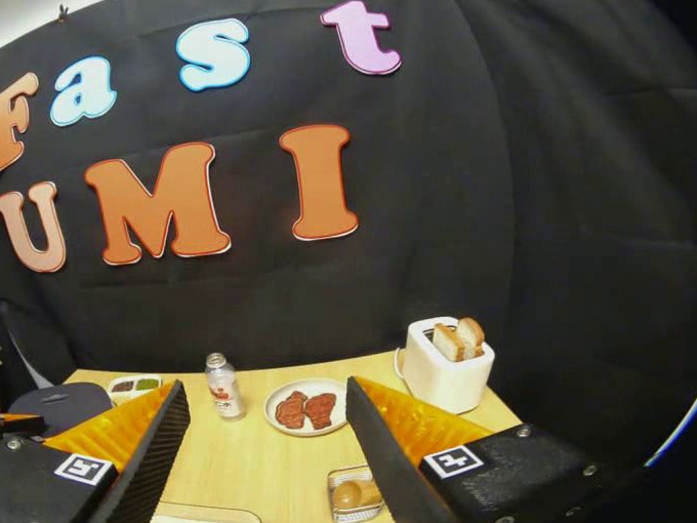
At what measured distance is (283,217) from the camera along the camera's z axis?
0.768 metres

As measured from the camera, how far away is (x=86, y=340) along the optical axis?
788mm

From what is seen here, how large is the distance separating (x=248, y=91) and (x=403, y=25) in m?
0.499

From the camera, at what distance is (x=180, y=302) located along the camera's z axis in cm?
78.4

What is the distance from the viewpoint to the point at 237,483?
1.420ft

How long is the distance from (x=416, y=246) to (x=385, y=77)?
1.641 ft

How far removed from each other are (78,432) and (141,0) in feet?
3.596

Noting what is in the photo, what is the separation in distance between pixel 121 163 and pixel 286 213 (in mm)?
446

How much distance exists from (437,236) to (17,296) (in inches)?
55.75

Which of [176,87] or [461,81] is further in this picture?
[461,81]

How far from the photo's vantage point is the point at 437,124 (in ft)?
2.541

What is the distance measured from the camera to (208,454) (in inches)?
19.70

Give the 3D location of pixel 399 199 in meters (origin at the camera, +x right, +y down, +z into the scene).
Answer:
(0.133, -0.172, 0.813)

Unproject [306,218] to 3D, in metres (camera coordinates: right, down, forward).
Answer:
(-0.099, -0.116, 0.781)

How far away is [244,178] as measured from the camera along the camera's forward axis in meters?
0.720

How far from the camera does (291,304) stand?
0.841 meters

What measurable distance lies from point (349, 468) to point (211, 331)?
1.834ft

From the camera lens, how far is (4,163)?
0.527 metres

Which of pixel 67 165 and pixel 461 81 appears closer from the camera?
pixel 67 165

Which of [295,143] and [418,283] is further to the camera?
[418,283]

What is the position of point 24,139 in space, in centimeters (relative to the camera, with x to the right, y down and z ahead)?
(-90.5, -39.7, 52.8)
